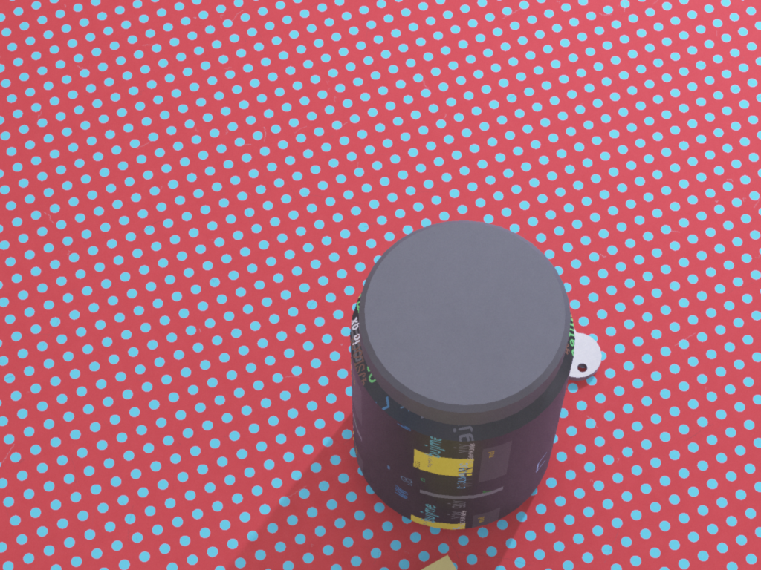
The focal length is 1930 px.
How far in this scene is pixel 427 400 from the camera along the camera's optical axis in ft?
2.079

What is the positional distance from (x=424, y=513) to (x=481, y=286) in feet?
0.367

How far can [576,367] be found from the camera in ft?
2.509

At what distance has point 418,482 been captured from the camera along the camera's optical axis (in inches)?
27.29

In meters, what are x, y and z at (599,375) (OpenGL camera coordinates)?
(0.087, -0.036, -0.767)

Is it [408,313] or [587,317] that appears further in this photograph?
[587,317]

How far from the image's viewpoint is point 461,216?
798mm

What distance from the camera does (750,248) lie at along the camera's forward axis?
791 millimetres

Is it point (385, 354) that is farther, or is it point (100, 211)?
point (100, 211)

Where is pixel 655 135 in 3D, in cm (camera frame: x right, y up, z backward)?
(11.6, 6.3, -81.4)

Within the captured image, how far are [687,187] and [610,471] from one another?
131 millimetres

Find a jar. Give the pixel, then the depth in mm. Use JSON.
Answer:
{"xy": [458, 372], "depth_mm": 637}

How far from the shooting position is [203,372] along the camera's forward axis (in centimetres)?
76.7

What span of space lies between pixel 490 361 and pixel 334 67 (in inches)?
9.06

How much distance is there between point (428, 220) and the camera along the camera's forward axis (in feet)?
2.614

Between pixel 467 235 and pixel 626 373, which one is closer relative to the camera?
pixel 467 235

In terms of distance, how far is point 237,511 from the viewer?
742 mm

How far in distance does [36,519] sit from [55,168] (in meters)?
0.154
